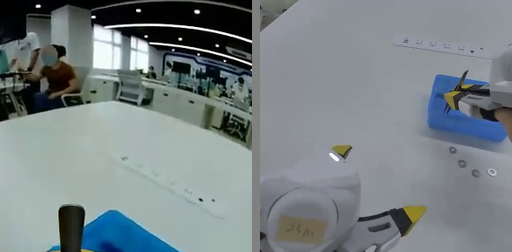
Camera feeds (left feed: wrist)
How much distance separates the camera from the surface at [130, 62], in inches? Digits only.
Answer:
244.9
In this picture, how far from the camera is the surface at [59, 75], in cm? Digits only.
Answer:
198.0
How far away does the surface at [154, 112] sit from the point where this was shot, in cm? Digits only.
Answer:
94.2
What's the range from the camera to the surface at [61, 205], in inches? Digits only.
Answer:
10.0
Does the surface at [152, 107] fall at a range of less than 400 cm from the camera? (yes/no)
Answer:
Yes.
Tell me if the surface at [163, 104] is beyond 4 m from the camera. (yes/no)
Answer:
No.
